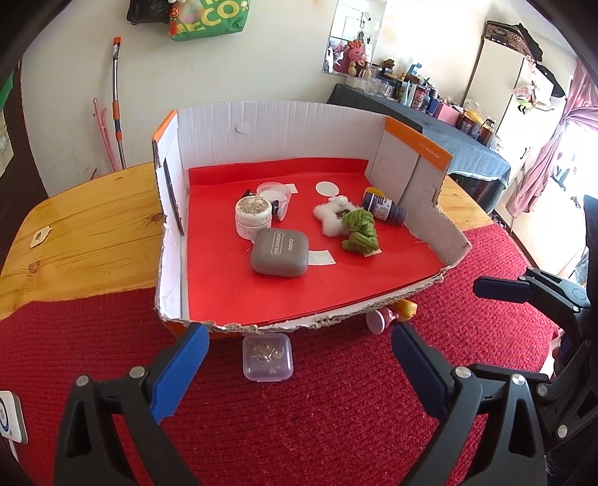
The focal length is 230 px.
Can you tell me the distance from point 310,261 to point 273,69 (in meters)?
1.143

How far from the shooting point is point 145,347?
13.9cm

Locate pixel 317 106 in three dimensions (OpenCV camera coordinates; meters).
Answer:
(0.022, -0.189, 0.238)

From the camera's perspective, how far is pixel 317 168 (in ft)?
0.992

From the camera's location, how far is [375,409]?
0.447ft

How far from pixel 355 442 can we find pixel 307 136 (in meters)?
0.324

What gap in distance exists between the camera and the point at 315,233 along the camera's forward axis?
0.786 feet

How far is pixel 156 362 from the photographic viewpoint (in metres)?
0.069

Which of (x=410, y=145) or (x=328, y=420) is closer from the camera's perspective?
(x=328, y=420)

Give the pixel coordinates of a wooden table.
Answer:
(86, 239)

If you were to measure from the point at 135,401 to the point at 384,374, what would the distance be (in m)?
0.167

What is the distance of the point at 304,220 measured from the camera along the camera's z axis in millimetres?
250

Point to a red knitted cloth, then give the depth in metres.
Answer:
[318, 430], 0.124 metres

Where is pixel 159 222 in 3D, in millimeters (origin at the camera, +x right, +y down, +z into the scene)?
(-162, -43, 228)

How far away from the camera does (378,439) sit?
12.1 centimetres

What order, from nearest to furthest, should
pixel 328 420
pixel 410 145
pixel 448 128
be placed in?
pixel 328 420, pixel 410 145, pixel 448 128

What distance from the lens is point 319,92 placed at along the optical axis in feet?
3.306

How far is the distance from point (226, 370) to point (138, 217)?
0.213 meters

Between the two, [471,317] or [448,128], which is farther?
[448,128]
